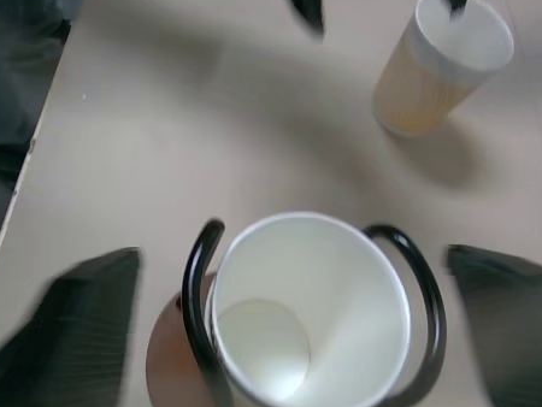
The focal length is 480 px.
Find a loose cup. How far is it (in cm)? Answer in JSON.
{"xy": [447, 72], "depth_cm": 30.4}
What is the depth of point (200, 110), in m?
0.33
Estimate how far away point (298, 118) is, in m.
0.35
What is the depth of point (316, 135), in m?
0.35
